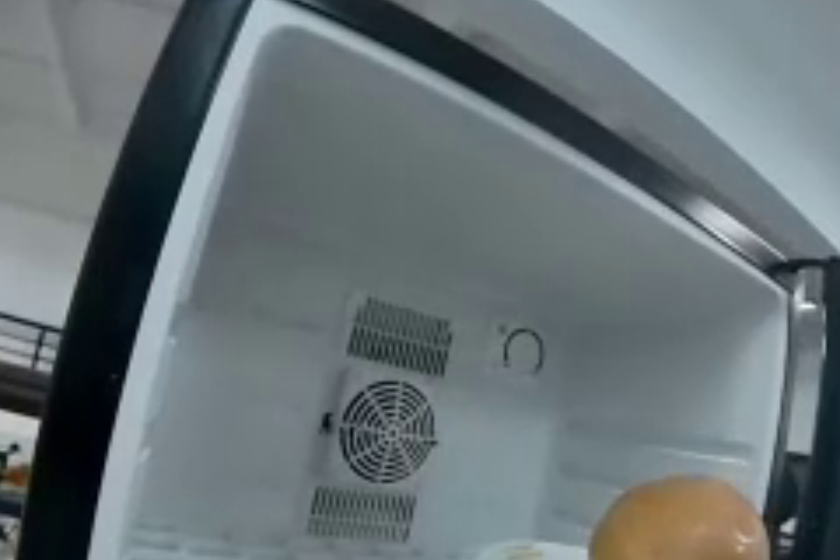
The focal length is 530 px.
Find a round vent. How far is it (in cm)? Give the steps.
Position in the image: (386, 435)
Opposite edges: (350, 469), (421, 397)
Apparent size = sqrt((421 - 350)^2 + (469 - 397)^2) = 101 px
Real size: about 8.0 cm
Distance from the camera = focal length * real size / apparent size = 530 * 8.0 / 101 = 42.0 cm
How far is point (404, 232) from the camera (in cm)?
35.5
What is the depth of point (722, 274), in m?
0.307
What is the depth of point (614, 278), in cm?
35.6
